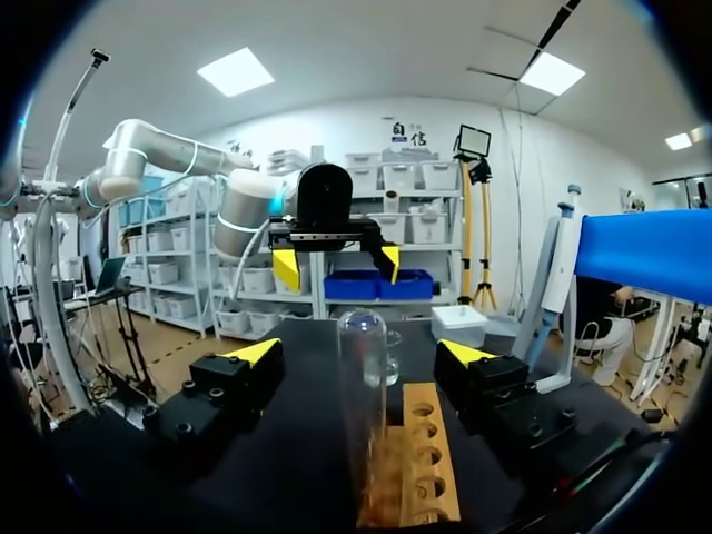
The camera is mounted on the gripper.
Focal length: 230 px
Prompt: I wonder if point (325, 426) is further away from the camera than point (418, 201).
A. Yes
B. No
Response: B. No

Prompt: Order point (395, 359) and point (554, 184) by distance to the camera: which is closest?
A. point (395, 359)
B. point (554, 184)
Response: A. point (395, 359)

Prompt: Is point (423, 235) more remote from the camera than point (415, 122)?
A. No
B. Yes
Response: A. No

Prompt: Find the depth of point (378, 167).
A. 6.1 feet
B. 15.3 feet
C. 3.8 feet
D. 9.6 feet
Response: A. 6.1 feet

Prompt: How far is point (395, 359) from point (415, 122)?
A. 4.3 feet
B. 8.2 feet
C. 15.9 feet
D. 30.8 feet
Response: B. 8.2 feet

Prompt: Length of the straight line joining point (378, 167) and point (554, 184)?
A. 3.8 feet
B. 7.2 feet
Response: B. 7.2 feet

